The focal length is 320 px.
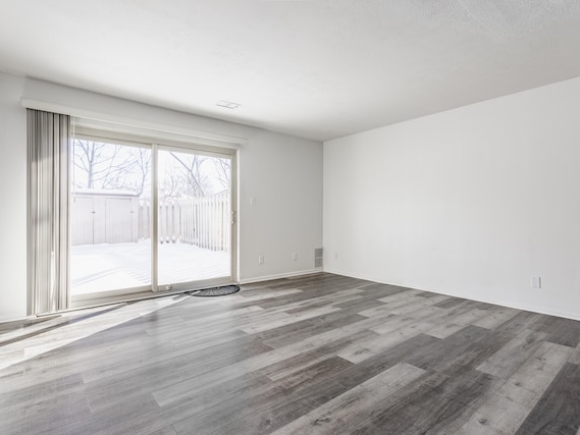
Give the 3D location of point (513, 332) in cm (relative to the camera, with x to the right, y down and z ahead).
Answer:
(203, 105, 294)

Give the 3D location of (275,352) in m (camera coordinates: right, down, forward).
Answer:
(-0.11, 1.05, 2.46)

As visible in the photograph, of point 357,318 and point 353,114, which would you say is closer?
point 357,318

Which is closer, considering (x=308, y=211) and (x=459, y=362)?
(x=459, y=362)

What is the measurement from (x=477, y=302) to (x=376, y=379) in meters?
2.55

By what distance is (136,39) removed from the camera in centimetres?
249

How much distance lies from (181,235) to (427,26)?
3.69 meters

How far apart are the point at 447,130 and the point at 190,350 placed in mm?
4082

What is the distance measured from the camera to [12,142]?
3.13m

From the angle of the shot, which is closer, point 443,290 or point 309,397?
point 309,397

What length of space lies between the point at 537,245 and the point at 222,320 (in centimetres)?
351

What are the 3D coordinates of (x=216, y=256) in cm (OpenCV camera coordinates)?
(-113, 60, 487)

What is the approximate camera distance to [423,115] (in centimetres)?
451

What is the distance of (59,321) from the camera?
10.3 feet

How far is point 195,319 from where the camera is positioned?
10.6 ft

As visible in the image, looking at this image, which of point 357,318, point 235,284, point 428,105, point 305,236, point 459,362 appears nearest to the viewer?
point 459,362

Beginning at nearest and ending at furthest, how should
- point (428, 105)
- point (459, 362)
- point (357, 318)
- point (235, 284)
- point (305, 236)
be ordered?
point (459, 362) → point (357, 318) → point (428, 105) → point (235, 284) → point (305, 236)

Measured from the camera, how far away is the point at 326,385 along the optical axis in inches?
78.7

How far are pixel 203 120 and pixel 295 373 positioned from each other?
357 centimetres

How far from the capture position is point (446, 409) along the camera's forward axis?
1776mm

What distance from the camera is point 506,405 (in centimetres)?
181

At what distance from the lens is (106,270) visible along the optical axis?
3.91 metres

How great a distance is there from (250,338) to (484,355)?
6.08ft
